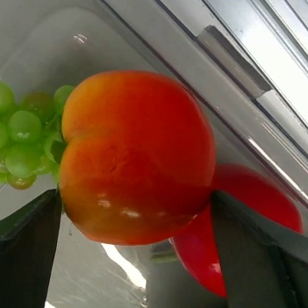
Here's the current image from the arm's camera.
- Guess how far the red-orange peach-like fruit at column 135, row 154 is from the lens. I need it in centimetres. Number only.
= 12.1
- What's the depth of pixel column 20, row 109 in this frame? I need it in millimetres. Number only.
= 197
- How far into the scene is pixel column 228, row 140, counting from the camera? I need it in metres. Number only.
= 0.238
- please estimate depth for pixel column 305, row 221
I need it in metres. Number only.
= 0.255
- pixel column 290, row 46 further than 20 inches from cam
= no
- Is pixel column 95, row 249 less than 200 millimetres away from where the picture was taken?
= no
